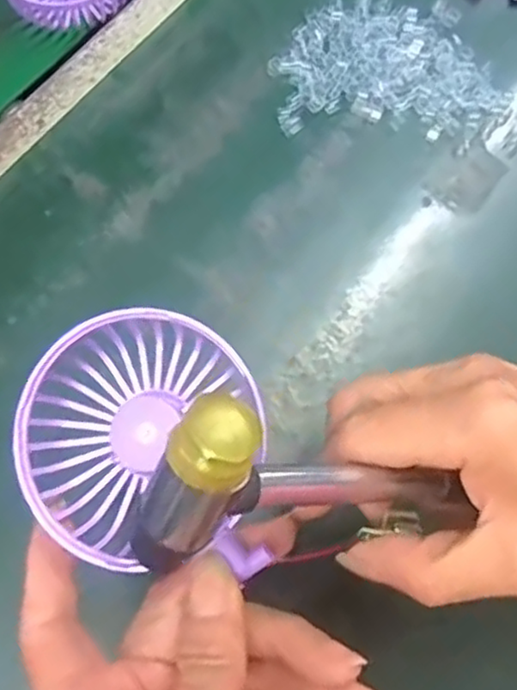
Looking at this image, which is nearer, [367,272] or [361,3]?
[367,272]

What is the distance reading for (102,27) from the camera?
0.407 metres

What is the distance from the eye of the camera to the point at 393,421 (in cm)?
22.7

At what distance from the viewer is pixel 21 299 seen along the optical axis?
35.4 cm

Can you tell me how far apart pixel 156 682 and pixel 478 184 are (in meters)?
0.298

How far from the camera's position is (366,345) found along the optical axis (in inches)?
14.13

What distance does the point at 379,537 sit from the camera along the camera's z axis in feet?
0.800

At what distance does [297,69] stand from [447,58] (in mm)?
90

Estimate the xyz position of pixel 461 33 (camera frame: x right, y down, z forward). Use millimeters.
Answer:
(123, -189, 405)

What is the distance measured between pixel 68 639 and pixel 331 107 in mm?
304

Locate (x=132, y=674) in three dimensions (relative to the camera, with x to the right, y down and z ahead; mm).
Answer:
(-41, 106, 229)

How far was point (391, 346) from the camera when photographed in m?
0.359

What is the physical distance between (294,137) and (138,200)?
0.098 m

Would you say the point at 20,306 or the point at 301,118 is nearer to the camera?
the point at 20,306

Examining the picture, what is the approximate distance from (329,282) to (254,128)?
103 millimetres

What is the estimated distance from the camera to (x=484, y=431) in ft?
0.691

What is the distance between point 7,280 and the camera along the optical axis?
1.167ft

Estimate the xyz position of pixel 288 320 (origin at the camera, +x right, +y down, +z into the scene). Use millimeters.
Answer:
(16, -14, 360)

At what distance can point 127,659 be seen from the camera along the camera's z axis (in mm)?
233

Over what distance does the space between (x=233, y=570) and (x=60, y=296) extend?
0.597ft
